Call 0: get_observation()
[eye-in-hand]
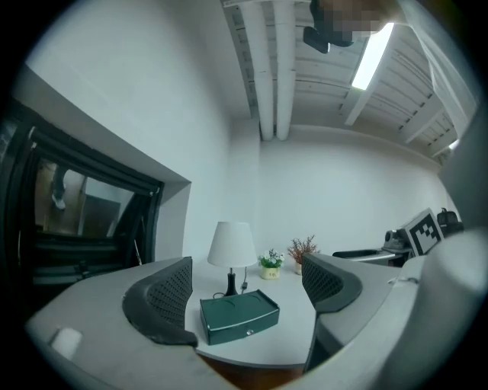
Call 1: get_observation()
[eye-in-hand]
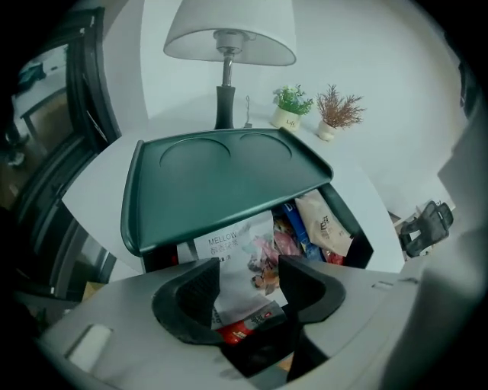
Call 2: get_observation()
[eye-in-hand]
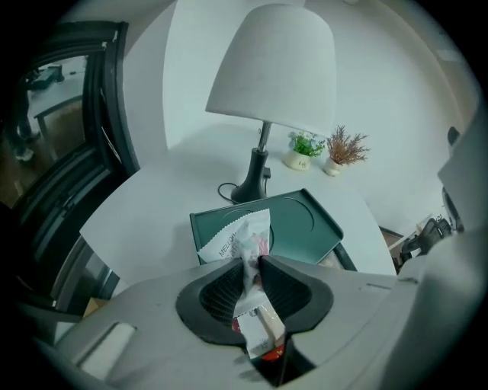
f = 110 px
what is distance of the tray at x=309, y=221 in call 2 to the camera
Around 0.2 metres.

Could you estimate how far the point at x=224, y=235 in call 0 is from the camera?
The depth is 0.4 metres.

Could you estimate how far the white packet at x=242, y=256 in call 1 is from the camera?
Roughly 0.1 metres.

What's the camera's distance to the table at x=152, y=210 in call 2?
Looks like 0.2 metres.

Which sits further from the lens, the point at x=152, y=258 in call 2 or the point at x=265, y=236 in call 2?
The point at x=152, y=258 in call 2 is further.

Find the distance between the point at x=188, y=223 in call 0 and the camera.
Its depth is about 0.7 metres.

